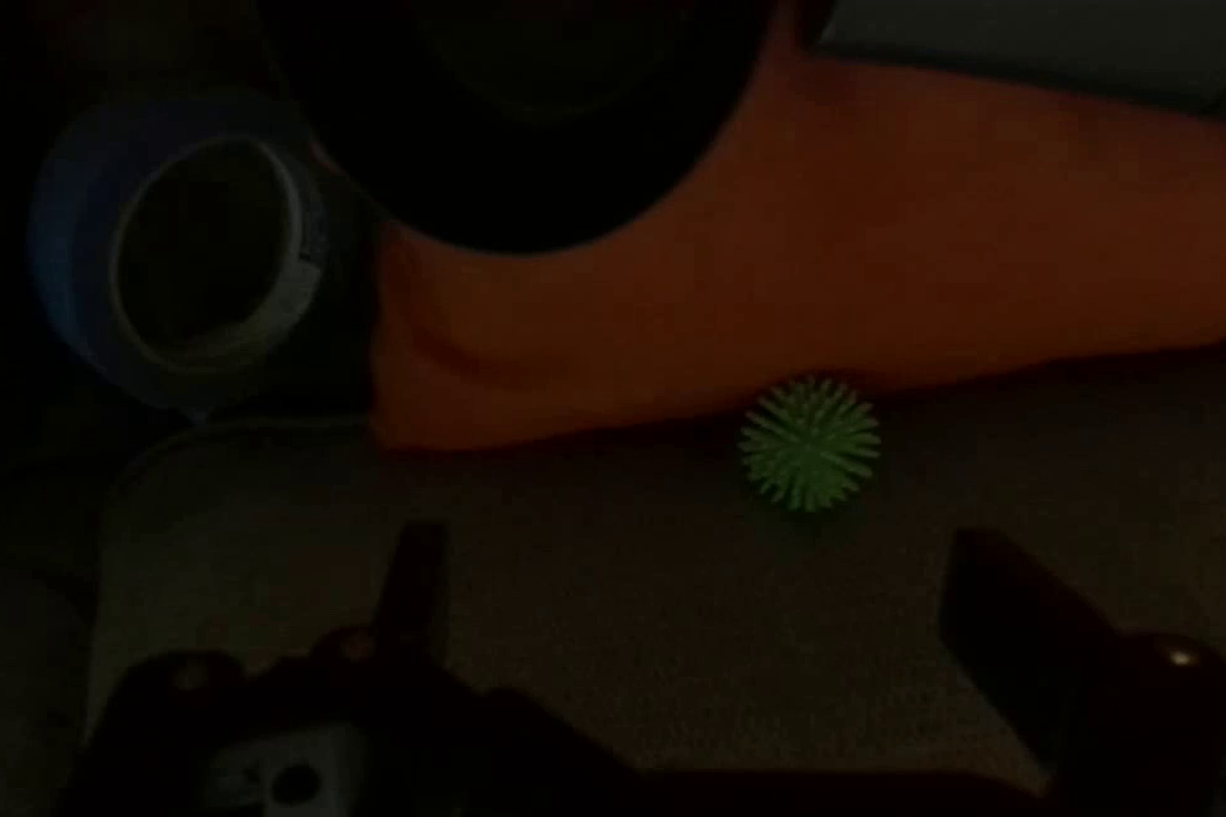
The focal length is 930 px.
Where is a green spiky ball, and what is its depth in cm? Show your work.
Pixel: (812, 440)
Edge pixels: (744, 466), (876, 422)
Span in the image = sqrt((876 - 744)^2 + (466 - 422)^2) = 139 px
Physical span ≈ 3.8 cm
Depth = focal length * physical span / span in the image = 930 * 3.8 / 139 = 25.4 cm
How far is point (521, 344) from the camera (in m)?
0.253
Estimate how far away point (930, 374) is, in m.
0.262
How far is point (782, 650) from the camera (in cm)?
24.2
